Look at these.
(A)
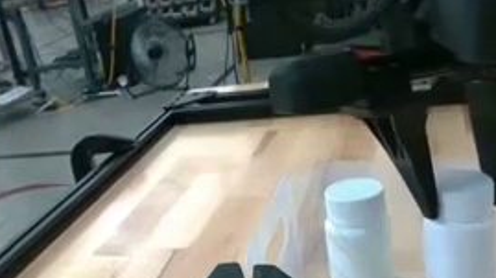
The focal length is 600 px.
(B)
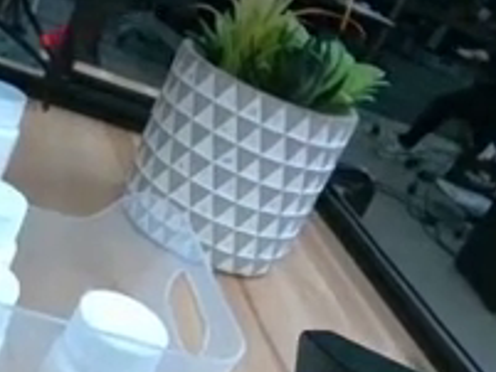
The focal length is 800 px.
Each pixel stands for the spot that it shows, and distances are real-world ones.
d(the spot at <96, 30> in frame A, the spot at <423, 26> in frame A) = 3.6m
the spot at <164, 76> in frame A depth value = 3.7m
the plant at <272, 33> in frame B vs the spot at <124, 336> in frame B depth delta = 0.3m
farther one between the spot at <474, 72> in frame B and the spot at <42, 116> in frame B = the spot at <474, 72> in frame B
